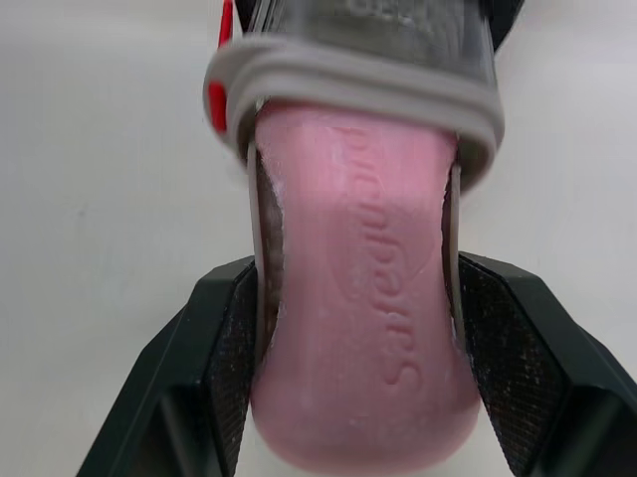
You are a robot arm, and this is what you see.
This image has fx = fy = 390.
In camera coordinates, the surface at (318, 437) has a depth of 7 cm.
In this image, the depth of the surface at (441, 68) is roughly 8 cm.
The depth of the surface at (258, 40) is 8 cm.
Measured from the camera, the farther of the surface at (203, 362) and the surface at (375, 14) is the surface at (375, 14).
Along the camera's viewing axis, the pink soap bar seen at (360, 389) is 7 cm out.
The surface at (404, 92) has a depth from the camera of 8 cm.
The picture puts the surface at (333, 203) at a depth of 8 cm.
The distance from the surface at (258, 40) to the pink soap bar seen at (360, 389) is 7 cm.
